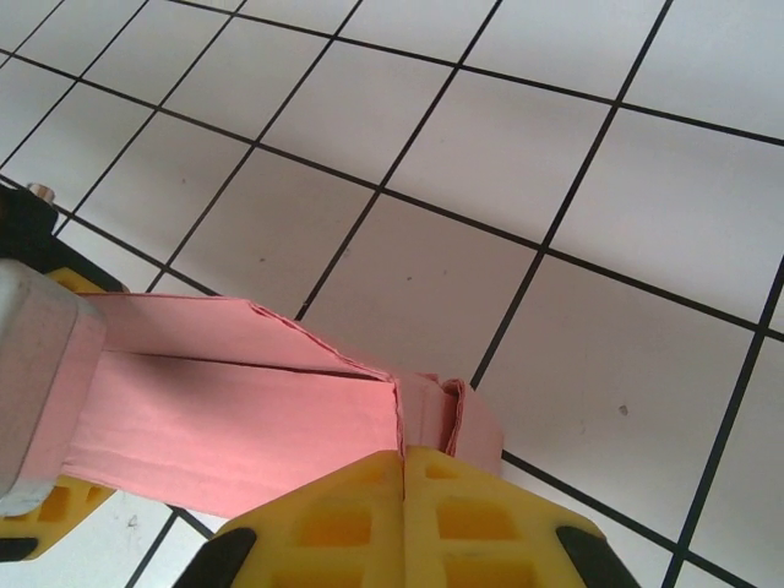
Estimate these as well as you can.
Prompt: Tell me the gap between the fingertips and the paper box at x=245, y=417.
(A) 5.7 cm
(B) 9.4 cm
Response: (A) 5.7 cm

